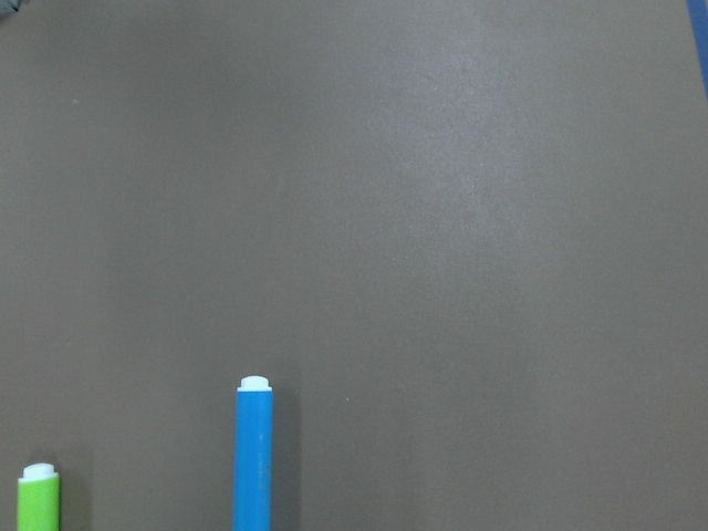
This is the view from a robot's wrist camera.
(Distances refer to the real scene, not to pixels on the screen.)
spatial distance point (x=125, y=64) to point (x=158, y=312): 0.140m
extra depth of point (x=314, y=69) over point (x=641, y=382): 0.045m
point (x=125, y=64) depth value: 0.279m
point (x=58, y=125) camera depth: 0.272m
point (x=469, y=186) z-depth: 0.254m
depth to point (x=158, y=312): 0.246m
